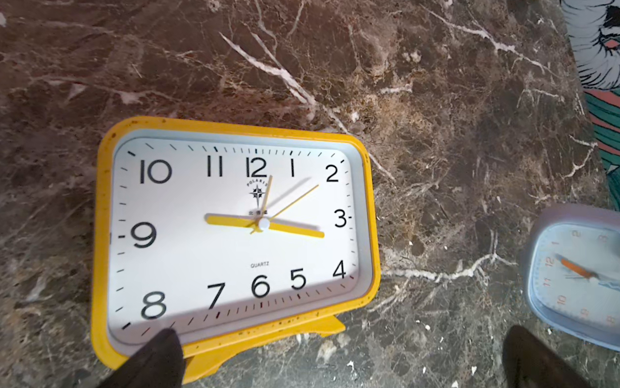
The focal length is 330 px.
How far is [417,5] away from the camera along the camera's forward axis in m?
0.33

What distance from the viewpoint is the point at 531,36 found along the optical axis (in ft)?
1.53

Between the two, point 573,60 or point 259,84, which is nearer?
point 259,84

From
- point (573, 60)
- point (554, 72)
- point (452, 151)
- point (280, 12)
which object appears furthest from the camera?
point (573, 60)

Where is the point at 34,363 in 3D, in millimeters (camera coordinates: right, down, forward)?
(-117, 66, 162)

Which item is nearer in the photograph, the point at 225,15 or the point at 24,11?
the point at 24,11

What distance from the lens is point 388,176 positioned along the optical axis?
28.0 centimetres

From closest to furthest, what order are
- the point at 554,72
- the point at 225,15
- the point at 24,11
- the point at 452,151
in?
the point at 24,11
the point at 225,15
the point at 452,151
the point at 554,72

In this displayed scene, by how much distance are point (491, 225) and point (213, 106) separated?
0.30 meters

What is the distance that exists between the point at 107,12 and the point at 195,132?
91 mm

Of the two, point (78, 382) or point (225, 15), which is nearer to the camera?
point (78, 382)

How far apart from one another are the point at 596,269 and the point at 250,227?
0.785 ft

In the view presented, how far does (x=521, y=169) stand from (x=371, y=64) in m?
0.25

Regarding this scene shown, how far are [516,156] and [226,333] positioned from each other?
0.39m

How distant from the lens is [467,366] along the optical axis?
0.994 feet

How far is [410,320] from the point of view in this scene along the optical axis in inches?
10.79

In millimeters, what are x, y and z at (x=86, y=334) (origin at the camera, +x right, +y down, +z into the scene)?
(-102, 59, 172)

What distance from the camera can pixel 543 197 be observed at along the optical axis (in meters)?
0.42

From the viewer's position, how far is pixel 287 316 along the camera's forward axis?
0.586ft

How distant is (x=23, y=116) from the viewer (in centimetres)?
16.6

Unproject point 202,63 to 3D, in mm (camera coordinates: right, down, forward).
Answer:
(-66, -77, 209)

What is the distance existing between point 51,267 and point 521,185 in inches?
17.44

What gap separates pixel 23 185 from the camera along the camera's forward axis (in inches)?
6.46
